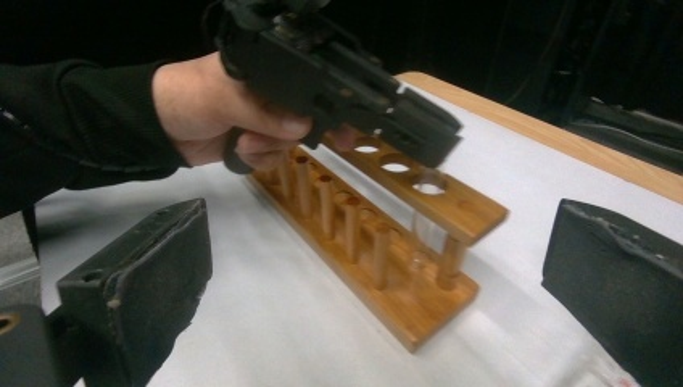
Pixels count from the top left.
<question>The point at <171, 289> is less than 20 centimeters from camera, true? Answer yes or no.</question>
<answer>Yes.</answer>
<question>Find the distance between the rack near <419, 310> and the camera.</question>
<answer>~22.9 centimeters.</answer>
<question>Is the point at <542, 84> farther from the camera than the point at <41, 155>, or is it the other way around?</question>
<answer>The point at <542, 84>.</answer>
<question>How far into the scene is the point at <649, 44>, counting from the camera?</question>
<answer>~160.6 centimeters.</answer>
